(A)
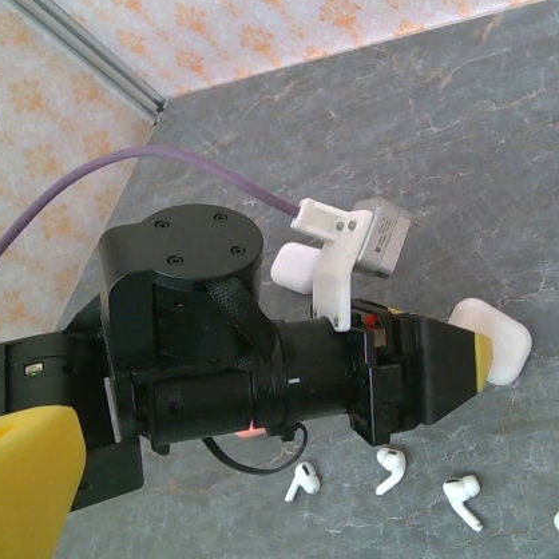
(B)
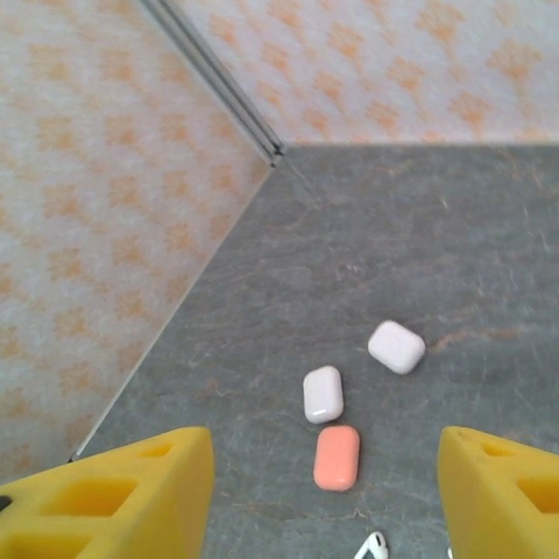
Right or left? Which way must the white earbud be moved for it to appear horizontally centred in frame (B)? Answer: left
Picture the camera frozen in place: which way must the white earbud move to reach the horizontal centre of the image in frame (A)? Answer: left
